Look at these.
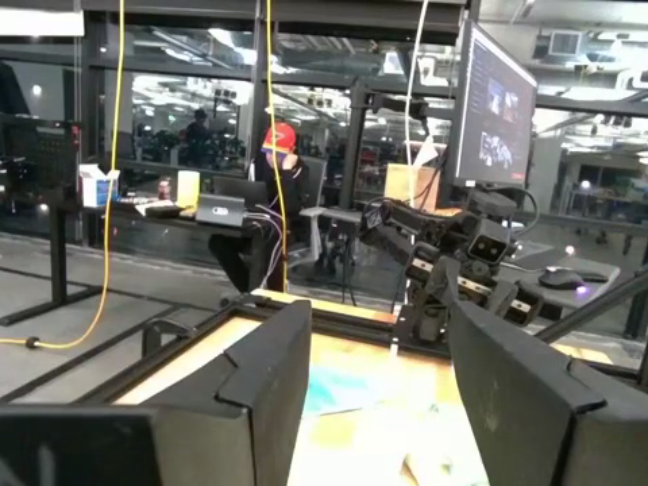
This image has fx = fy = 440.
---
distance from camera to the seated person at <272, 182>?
About 2.56 meters.
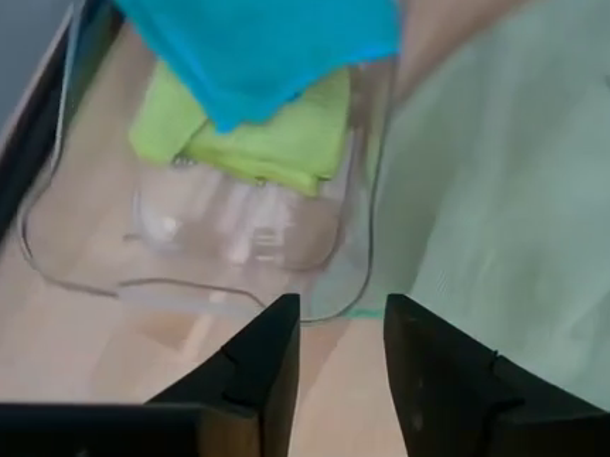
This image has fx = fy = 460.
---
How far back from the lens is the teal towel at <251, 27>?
About 0.25 meters.
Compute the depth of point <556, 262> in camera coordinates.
About 0.31 meters.
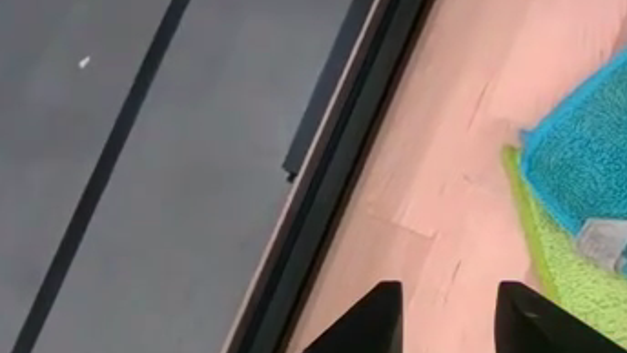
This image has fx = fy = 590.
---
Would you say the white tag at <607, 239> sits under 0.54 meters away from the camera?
Yes.
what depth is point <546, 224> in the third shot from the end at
About 3.33 meters.
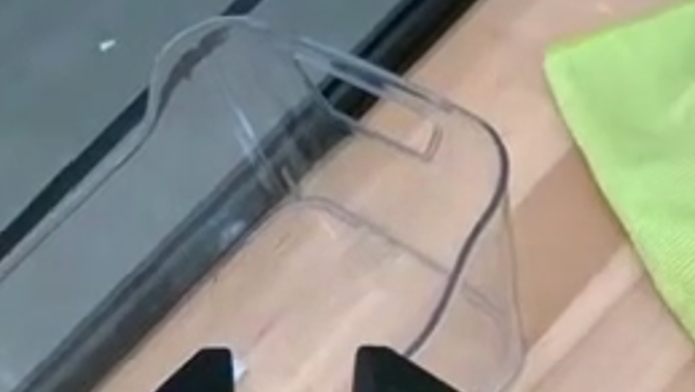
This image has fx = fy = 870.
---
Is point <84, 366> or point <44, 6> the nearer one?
Point <84, 366>.
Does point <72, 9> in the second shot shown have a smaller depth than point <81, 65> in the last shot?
Yes.
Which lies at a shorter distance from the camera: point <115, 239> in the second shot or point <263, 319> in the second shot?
Point <263, 319> in the second shot.
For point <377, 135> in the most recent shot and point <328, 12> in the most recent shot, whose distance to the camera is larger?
Point <328, 12> in the most recent shot.
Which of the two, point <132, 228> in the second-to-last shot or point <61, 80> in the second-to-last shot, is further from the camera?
Point <61, 80> in the second-to-last shot.
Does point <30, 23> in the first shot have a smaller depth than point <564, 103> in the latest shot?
No.
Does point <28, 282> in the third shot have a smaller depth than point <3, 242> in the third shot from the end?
No.
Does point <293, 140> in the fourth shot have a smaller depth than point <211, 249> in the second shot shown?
No.
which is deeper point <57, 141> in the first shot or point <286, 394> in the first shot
Point <57, 141> in the first shot.
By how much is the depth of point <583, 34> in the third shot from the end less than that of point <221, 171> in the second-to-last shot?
1.20 meters.
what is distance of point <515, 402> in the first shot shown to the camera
About 0.07 meters.
